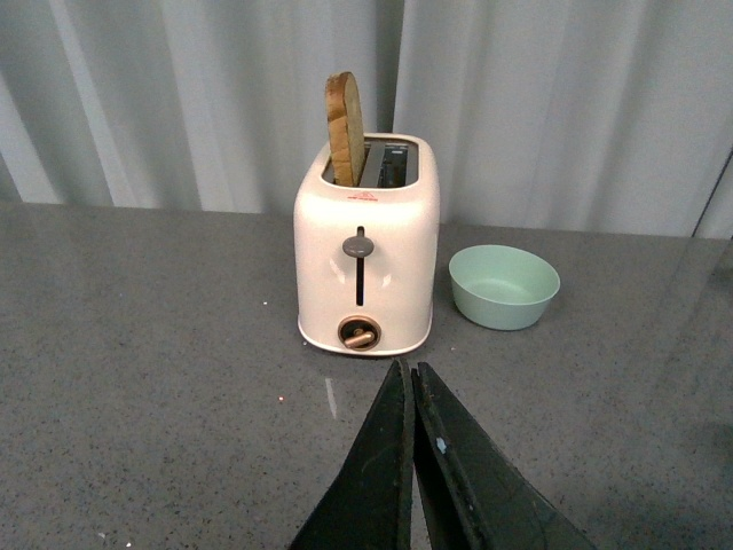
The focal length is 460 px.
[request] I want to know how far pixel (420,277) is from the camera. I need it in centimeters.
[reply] 39.2
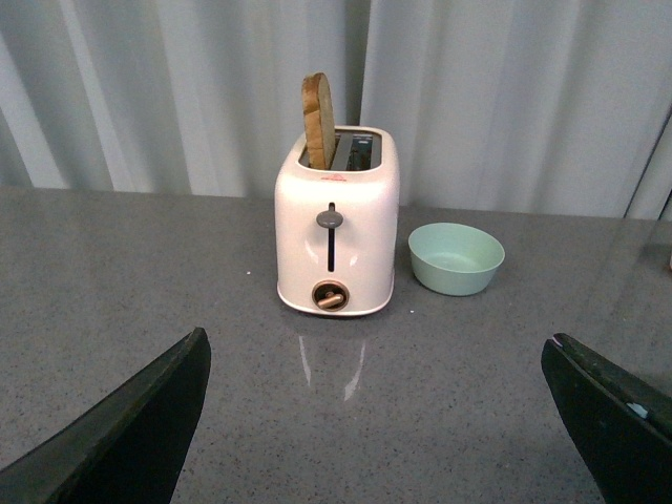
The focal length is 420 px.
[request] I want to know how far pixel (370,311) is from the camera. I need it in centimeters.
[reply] 45.6
